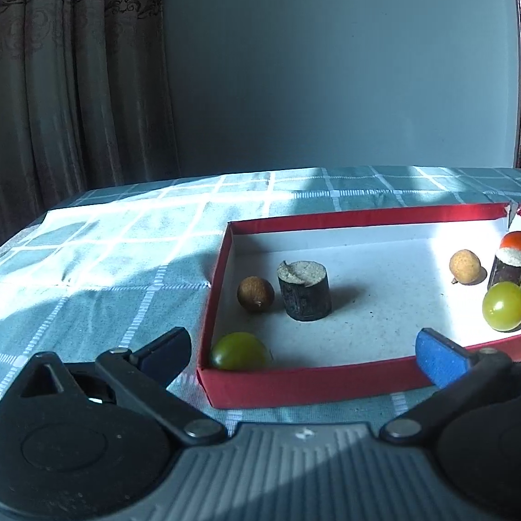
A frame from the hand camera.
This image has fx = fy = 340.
Prompt: If air were blown at the green fruit seen at (x=504, y=306) from the outside inward toward the photo's middle, which way would the green fruit seen at (x=504, y=306) be pushed, left or right?
[a] right
[b] left
Response: [b]

Prompt: In the camera's view, which way would the green fruit seen at (x=504, y=306) need to slide to line up with the green grape seen at (x=240, y=352): right or left?
[a] right
[b] left
Response: [b]

Prompt: Which way would you flick the green grape seen at (x=240, y=352), right or left from the camera's view, to widen its gap to the pale longan seen at (x=465, y=267)?
[a] right
[b] left
Response: [b]

Prompt: A box must be placed so both the pale longan seen at (x=465, y=267) and the brown longan seen at (x=256, y=295) are to its left in the image. Which one should it sit just beside, the pale longan seen at (x=465, y=267) or the brown longan seen at (x=256, y=295)?
[a] the pale longan
[b] the brown longan
Response: [a]

